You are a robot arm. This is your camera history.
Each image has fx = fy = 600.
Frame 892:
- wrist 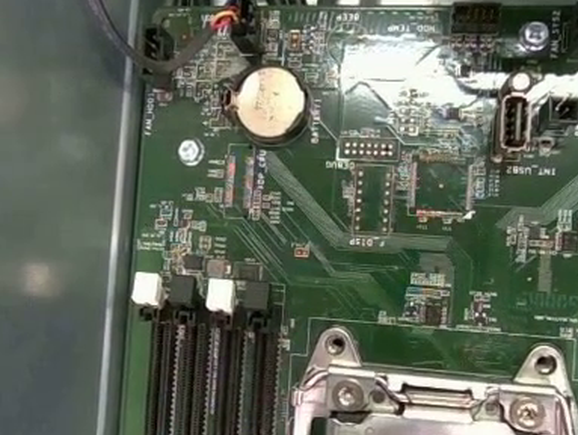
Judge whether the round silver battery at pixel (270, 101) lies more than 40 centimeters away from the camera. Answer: no
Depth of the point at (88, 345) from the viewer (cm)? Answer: about 16.0 centimeters
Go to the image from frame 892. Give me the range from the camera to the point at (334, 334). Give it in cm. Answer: about 16.5 centimeters
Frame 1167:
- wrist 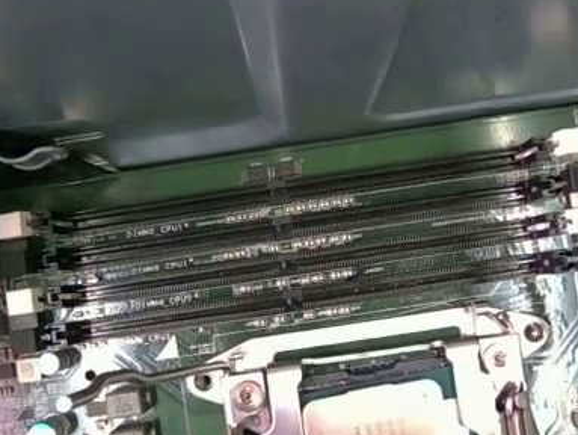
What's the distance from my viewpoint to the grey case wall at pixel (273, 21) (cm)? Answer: about 10.0 centimeters
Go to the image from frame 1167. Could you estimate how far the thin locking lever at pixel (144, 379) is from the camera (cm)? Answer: about 16.7 centimeters
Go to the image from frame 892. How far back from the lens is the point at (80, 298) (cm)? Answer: about 15.6 centimeters
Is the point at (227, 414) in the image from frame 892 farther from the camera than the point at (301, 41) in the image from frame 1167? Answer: yes
